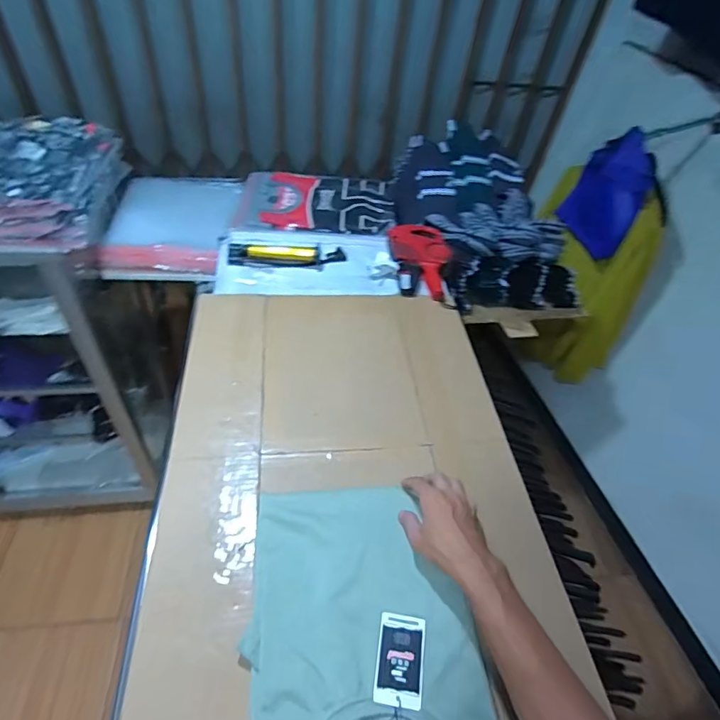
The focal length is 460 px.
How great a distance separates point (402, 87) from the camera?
6.121ft

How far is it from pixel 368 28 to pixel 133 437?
5.544 ft

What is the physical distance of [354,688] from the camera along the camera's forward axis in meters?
0.478

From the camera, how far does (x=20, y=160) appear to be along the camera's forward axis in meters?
0.881

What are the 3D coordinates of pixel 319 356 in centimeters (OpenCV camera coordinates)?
(-7.1, -0.7, 82.1)

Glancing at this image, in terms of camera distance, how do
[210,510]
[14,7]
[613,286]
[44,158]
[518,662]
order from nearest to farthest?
1. [518,662]
2. [210,510]
3. [44,158]
4. [613,286]
5. [14,7]

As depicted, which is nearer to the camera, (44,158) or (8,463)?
(44,158)

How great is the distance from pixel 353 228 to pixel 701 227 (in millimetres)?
1127

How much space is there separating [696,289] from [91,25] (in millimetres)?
2321

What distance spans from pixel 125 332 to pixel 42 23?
123.6 cm

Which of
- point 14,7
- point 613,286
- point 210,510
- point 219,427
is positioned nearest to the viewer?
point 210,510

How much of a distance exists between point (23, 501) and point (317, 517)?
1363mm

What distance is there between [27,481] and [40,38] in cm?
159.7

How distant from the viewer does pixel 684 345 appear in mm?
1719

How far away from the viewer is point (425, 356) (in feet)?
2.720

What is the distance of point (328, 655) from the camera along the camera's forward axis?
497mm

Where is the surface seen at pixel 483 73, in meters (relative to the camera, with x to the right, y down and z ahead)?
(0.517, -1.196, 1.924)

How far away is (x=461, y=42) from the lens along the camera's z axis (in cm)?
177.6

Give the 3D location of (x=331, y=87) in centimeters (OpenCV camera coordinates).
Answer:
(-11.7, -110.7, 187.4)

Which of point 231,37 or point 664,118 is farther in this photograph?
point 231,37

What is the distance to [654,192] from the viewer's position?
132.6 centimetres

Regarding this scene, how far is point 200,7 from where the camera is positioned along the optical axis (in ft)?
5.404

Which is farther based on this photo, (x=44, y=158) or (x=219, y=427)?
(x=44, y=158)
